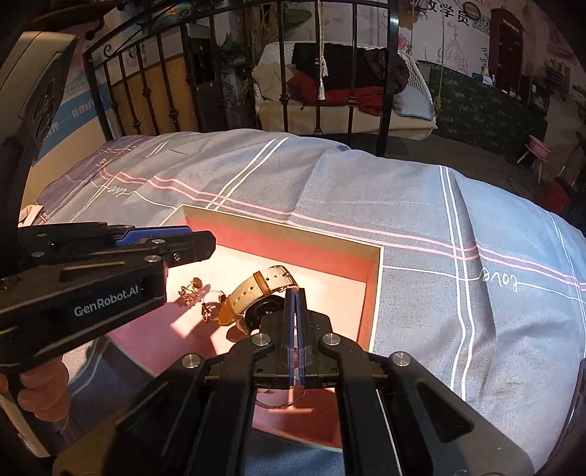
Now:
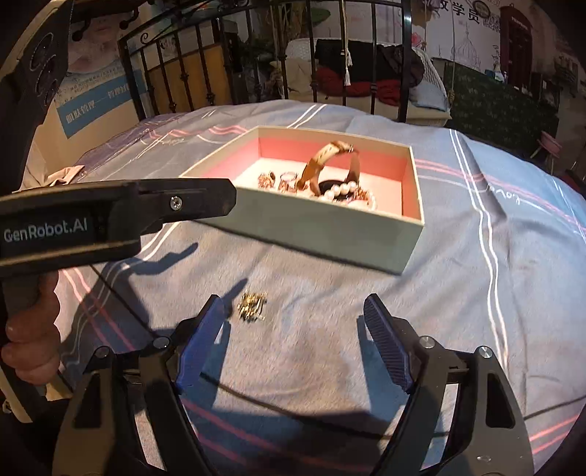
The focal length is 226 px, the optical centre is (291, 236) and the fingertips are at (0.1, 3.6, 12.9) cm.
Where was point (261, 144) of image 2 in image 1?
[191, 226]
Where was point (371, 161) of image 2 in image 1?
[329, 260]
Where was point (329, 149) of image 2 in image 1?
[249, 290]
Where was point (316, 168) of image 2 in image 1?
[232, 316]
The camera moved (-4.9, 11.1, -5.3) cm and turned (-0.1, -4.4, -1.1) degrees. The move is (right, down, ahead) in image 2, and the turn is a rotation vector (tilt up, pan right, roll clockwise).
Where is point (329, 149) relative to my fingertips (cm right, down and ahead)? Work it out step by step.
Same point in image 1: (249, 290)
Lens distortion: small
Corrected for the turn = (249, 290) rotated by (0.1, 4.4, 1.1) degrees = (266, 288)
Shift in y = 288 - 149 = 139 px
Pixels from centre = 288 - 236 = 52 px
Depth = (focal length · move down - pixels from centre · move ahead) / shift = (226 · 11.1 - 52 · (-5.3)) / 139 = (2508.6 - (-275.6)) / 139 = 2784.2 / 139 = 20.0 cm
Right of the camera ≈ 3.5 cm
Down from the camera ≈ -8.2 cm
From the fingertips = (right, down, depth) - fingertips = (3.5, -8.2, 20.0) - (0.1, 3.6, 12.9) = (3.4, -11.8, 7.1) cm
Between the fingers? no
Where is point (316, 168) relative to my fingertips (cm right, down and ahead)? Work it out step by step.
Same point in image 1: (232, 316)
Lens distortion: small
Corrected for the turn = (232, 316) rotated by (0.1, 4.4, 1.1) degrees = (249, 313)
Shift in y = 313 - 168 = 145 px
Pixels from centre = 313 - 236 = 77 px
Depth = (focal length · move down - pixels from centre · move ahead) / shift = (226 · 11.1 - 77 · (-5.3)) / 145 = (2508.6 - (-408.1)) / 145 = 2916.7 / 145 = 20.1 cm
Right of the camera ≈ 2.3 cm
Down from the camera ≈ -6.2 cm
From the fingertips = (right, down, depth) - fingertips = (2.3, -6.2, 20.1) - (0.1, 3.6, 12.9) = (2.2, -9.8, 7.2) cm
Between the fingers? no
